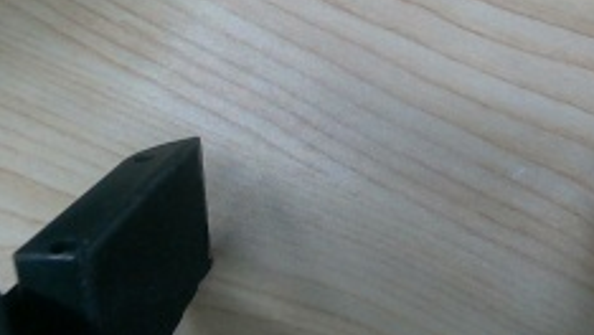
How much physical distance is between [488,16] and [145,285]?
92 mm

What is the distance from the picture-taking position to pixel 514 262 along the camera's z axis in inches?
3.78

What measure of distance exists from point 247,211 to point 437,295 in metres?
0.038

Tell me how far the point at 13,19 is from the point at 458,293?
0.116 m

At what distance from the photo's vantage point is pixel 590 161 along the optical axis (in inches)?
4.02

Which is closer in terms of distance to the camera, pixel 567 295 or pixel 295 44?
pixel 567 295

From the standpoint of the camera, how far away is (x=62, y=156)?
11.7 cm

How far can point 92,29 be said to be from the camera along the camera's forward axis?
0.431 ft

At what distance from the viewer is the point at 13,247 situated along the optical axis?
0.360 feet

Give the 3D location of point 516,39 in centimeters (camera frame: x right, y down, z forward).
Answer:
(4.9, -2.8, 11.6)

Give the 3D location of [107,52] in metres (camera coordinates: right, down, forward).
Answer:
(-0.041, -0.026, 0.128)

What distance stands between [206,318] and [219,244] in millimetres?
13

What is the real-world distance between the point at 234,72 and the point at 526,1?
0.069 m

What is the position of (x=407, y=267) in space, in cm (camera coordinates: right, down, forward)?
(2.0, 1.8, 9.8)

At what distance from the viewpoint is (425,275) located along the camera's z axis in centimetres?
9.7

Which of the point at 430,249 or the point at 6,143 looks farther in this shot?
the point at 6,143

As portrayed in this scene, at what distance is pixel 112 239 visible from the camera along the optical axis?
6.5 cm

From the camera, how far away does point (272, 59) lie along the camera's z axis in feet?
0.399

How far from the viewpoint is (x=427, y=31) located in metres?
0.120
